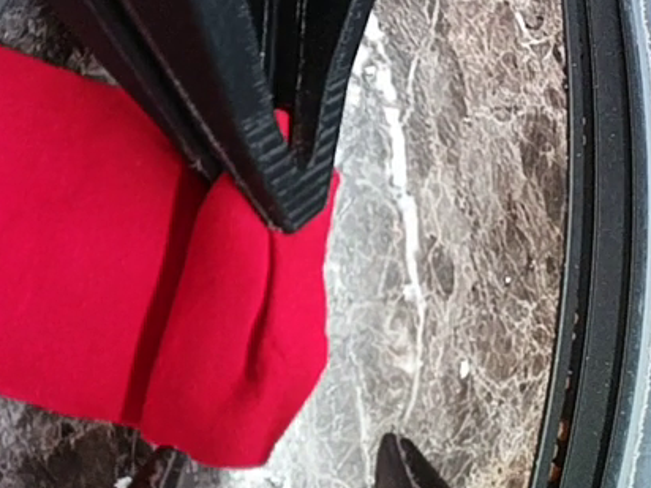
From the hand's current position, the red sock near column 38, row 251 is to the left.
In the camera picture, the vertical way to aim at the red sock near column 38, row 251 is up.
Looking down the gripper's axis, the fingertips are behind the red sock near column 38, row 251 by 39 mm.
